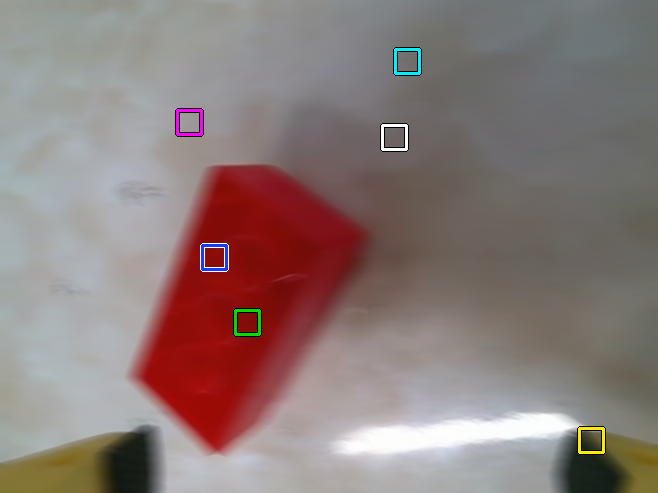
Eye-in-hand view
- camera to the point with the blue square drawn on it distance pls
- 12.1 centimeters
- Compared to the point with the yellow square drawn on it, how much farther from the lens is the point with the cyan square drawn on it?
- 3.3 centimeters
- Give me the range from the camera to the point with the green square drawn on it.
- 11.9 centimeters
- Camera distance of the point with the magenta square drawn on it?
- 14.6 centimeters
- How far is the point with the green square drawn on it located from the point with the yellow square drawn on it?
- 7.3 centimeters
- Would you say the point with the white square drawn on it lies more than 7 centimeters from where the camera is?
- yes
